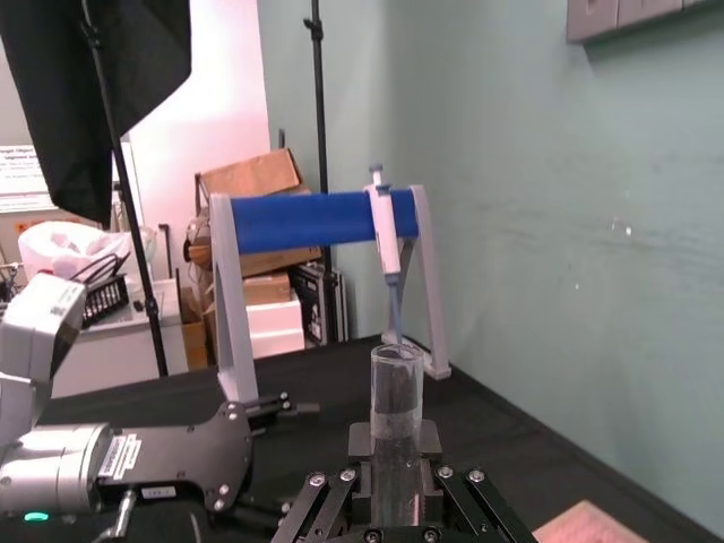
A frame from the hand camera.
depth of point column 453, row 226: 1.105 m
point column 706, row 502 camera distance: 0.654 m
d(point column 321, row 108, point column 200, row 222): 1.076 m
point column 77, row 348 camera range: 1.058 m
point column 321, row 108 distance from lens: 1.047 m
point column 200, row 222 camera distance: 1.919 m
